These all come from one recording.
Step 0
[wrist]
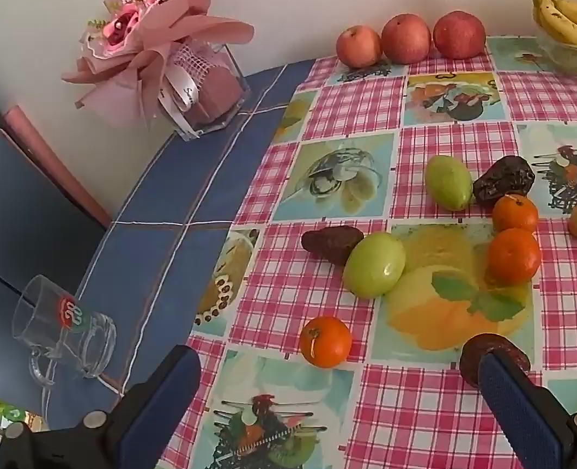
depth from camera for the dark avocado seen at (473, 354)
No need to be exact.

The camera is 162mm from the dark avocado seen at (473, 354).

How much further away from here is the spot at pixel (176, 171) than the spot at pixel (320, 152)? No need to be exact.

Depth difference is 140mm.

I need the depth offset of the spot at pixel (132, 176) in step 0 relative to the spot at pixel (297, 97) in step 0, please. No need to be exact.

Something like 692mm.

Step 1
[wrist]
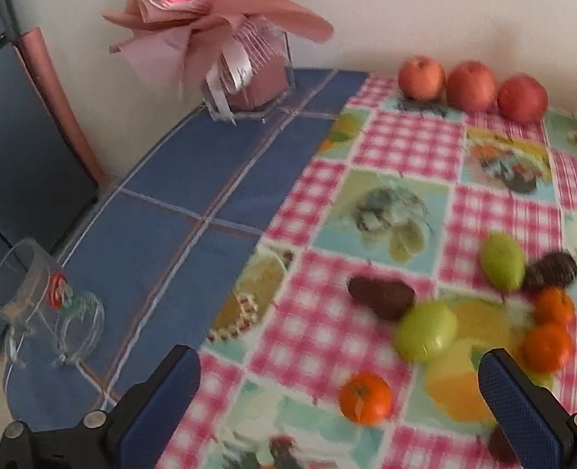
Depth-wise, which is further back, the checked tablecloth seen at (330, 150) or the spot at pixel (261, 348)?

The checked tablecloth seen at (330, 150).

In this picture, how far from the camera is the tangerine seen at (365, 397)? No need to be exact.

Somewhere near 191mm.

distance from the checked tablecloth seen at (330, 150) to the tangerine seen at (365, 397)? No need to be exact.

It comes to 294mm.

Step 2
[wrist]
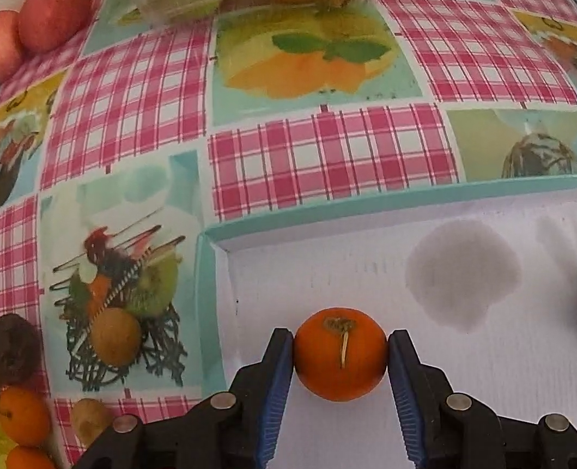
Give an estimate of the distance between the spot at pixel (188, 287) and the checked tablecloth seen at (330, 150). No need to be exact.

Somewhere around 95mm.

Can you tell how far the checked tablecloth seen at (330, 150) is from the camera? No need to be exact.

Looks like 159mm.

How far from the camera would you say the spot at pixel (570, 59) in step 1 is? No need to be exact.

It's about 321mm away.

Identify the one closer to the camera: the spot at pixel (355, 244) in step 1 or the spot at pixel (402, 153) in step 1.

Going with the spot at pixel (355, 244) in step 1.

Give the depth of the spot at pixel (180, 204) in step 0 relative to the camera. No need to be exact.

The spot at pixel (180, 204) in step 0 sits about 445mm away.

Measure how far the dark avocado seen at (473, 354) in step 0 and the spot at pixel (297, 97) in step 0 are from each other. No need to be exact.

I'd say 425mm.

